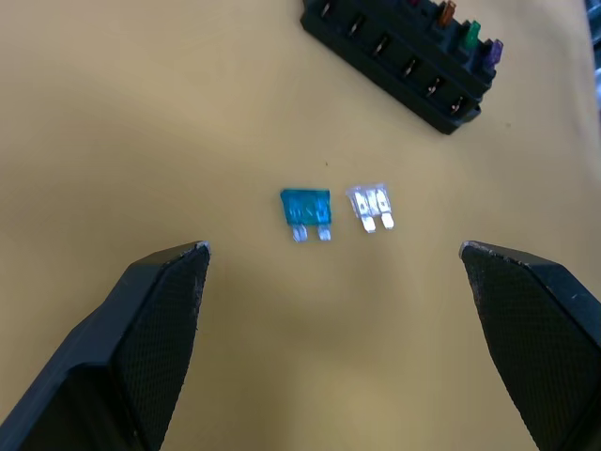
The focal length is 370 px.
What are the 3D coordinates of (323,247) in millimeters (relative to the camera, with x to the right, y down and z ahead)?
(8, 9, 135)

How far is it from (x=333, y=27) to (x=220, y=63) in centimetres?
6.7

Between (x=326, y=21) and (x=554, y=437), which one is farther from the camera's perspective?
(x=326, y=21)

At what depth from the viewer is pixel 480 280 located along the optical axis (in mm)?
93

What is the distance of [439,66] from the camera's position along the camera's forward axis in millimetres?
185

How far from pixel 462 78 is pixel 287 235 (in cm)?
12.8

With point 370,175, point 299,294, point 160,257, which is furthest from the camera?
point 370,175

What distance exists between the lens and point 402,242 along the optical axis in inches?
5.96

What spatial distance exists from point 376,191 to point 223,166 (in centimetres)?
6.6

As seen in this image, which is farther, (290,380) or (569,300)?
(290,380)

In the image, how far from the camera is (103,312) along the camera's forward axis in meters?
0.063

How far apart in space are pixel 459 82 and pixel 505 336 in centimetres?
14.8

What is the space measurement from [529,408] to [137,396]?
0.243 ft

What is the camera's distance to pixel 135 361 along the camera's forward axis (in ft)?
0.198

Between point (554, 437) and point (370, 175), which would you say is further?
point (370, 175)

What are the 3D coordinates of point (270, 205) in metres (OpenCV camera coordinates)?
(-0.011, -0.007, 0.132)

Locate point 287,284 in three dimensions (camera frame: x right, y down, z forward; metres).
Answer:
(-0.004, 0.020, 0.122)

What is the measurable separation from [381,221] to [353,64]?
0.300 ft

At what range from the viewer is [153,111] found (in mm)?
127

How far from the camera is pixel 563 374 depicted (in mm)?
62

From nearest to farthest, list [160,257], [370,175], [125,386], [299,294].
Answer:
[125,386], [160,257], [299,294], [370,175]

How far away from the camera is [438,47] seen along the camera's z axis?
0.588ft

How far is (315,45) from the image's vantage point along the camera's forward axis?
7.39 inches
